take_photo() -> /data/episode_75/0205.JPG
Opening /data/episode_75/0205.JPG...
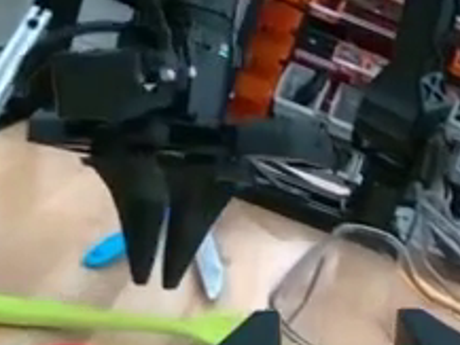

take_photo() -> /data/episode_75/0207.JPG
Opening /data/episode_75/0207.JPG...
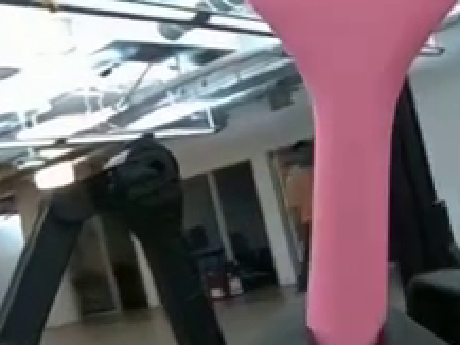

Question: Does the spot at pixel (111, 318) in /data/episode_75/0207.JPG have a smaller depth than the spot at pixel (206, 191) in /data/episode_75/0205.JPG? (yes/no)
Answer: no

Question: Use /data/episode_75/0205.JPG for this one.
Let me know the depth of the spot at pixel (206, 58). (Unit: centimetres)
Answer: 38.3 cm

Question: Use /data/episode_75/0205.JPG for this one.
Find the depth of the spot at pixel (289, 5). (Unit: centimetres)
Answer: 257.7 cm

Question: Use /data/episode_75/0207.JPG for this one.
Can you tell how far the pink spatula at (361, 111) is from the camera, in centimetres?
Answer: 9.8 cm

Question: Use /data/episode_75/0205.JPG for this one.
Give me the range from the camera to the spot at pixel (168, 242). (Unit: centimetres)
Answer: 39.2 cm

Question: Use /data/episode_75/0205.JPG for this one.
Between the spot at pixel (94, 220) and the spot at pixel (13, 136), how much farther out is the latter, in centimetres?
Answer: 11.2 cm

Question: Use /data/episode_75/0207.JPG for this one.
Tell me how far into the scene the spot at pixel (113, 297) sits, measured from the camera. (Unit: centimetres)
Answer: 637.7 cm

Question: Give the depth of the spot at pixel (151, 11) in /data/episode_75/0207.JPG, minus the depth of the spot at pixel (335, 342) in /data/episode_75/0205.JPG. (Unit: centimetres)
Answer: 431.0 cm

